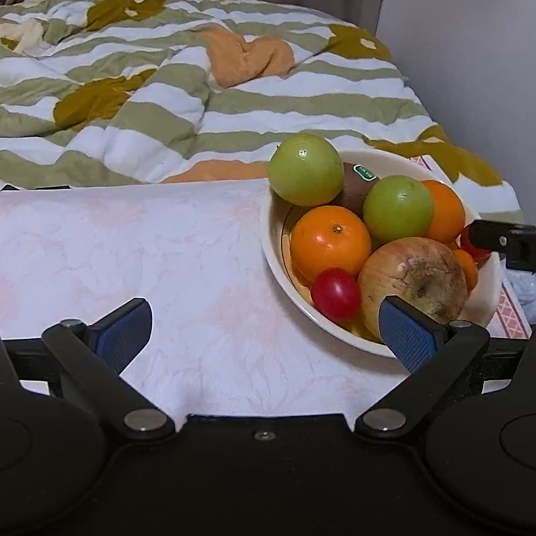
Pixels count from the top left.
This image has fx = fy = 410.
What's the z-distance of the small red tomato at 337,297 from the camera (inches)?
Somewhere near 9.6 in.

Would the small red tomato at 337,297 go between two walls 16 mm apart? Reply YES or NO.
NO.

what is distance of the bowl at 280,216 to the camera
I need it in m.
The depth is 0.307 m.

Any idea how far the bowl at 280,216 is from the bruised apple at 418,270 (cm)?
roughly 11.6 cm

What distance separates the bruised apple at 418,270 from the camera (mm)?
Approximately 229 mm.

